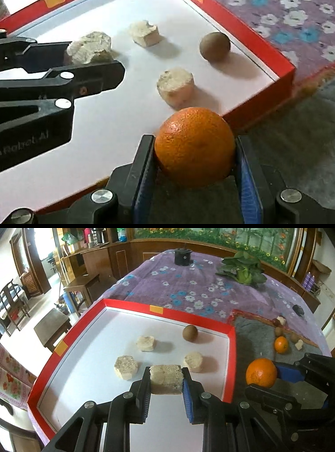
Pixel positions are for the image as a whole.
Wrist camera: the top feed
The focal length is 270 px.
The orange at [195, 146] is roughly 3.2 cm across.
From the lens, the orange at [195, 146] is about 10.0 cm away.
